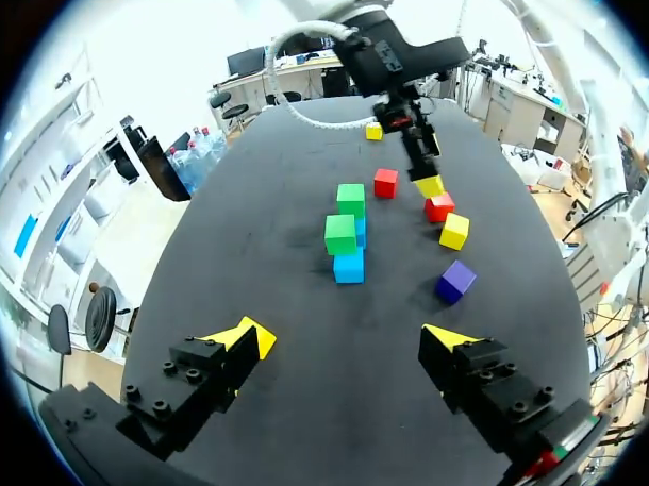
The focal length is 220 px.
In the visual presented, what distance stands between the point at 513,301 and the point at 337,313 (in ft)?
0.702

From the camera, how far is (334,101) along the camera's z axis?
636 millimetres

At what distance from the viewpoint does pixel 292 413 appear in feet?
0.555

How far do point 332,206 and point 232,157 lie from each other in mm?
333

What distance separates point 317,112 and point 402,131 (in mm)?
531

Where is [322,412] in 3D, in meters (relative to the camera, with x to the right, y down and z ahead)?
(-0.004, 0.159, 0.167)

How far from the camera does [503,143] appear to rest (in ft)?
4.362

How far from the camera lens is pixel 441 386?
2.74 inches

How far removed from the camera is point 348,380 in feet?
0.603

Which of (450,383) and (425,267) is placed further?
(425,267)

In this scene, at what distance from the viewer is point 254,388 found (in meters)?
0.188

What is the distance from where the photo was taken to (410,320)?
209mm

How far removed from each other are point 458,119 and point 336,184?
450 mm

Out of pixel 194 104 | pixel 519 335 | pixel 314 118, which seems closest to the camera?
pixel 519 335

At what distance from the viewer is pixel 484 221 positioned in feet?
0.874

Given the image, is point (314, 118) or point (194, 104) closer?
point (314, 118)

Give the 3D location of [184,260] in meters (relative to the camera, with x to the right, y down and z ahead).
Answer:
(-0.228, 0.027, 0.313)

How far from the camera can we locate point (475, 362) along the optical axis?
0.054 meters

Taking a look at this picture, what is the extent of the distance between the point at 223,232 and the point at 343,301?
220mm

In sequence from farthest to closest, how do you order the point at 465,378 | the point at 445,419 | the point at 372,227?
the point at 372,227, the point at 445,419, the point at 465,378

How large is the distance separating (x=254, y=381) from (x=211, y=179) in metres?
0.428

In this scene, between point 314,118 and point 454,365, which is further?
point 314,118

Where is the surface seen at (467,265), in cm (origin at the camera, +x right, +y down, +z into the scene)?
(17.4, 2.7, 23.3)
